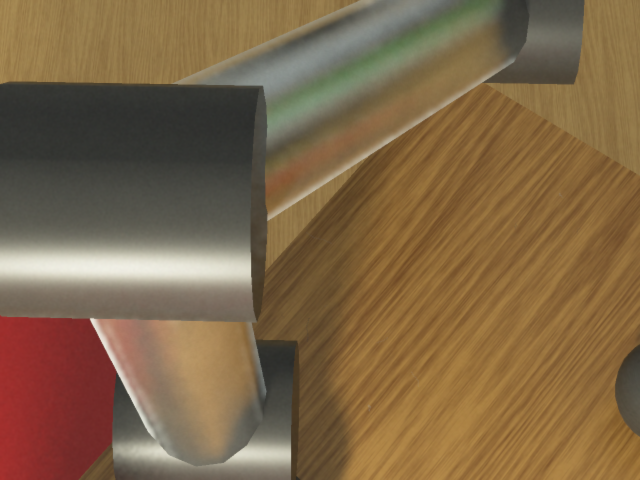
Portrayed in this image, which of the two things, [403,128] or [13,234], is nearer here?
[13,234]

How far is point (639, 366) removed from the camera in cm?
80.5

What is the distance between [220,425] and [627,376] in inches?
11.34

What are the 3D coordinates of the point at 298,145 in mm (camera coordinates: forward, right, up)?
(481, -6, 28)

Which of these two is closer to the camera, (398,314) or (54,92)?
(54,92)

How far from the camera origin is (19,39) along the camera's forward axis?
1.824 meters

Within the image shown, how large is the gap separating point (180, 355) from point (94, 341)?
0.380 metres

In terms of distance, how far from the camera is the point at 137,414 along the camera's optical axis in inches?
25.13

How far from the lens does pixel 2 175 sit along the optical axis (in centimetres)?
41.7

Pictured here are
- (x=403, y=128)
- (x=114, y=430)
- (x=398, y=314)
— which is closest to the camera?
(x=403, y=128)

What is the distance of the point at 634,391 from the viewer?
2.636 ft

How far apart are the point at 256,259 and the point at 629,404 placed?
0.414 metres

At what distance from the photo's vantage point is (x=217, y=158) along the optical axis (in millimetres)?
416

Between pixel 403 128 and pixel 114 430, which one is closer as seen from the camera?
pixel 403 128

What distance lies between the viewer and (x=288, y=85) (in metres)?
0.489

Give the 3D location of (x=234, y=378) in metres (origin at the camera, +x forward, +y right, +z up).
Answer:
(0.556, -0.029, -0.047)

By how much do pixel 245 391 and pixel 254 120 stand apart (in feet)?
0.599

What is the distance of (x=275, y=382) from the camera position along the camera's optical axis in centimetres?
64.1

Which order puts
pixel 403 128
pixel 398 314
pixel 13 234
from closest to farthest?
pixel 13 234 < pixel 403 128 < pixel 398 314

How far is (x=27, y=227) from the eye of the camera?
417mm

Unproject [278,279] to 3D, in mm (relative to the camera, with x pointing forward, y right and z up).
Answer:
(890, -23, -22)

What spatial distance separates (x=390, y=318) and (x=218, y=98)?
459 millimetres

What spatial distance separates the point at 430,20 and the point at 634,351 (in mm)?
296
